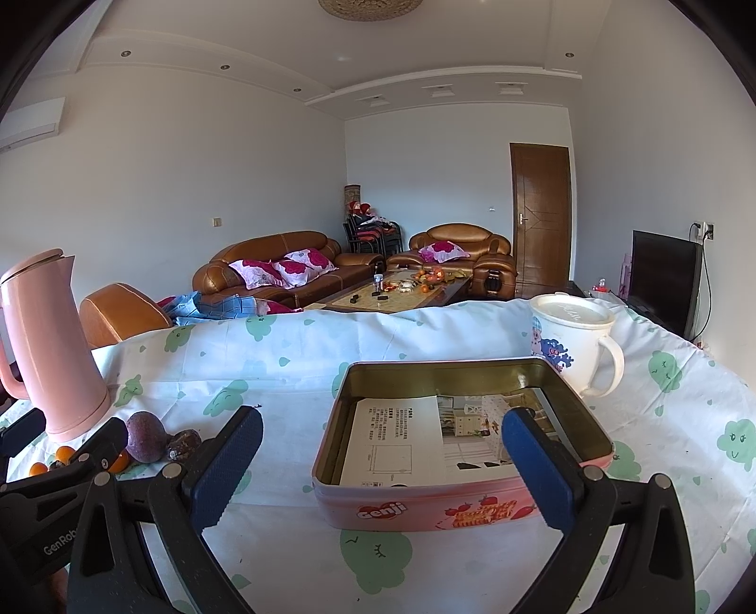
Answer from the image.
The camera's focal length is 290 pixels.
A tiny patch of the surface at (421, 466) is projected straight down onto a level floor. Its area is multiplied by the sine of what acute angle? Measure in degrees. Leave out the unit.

88

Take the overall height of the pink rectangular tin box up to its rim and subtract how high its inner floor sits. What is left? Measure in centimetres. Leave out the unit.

4.6

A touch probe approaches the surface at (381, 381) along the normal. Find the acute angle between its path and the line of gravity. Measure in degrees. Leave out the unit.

83

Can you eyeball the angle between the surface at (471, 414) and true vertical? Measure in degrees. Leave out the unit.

88

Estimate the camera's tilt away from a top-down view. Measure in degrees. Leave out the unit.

72

